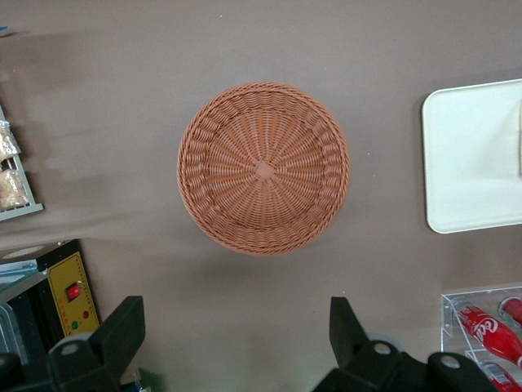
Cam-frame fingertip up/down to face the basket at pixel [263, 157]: up
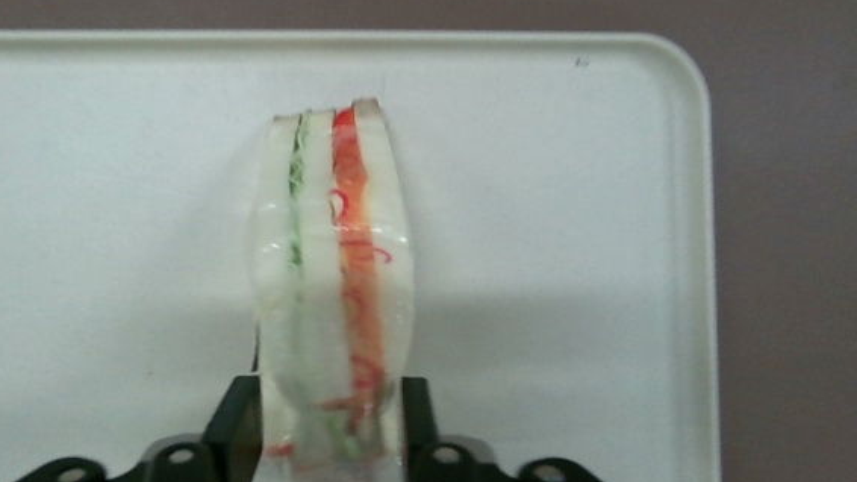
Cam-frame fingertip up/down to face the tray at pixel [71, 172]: up
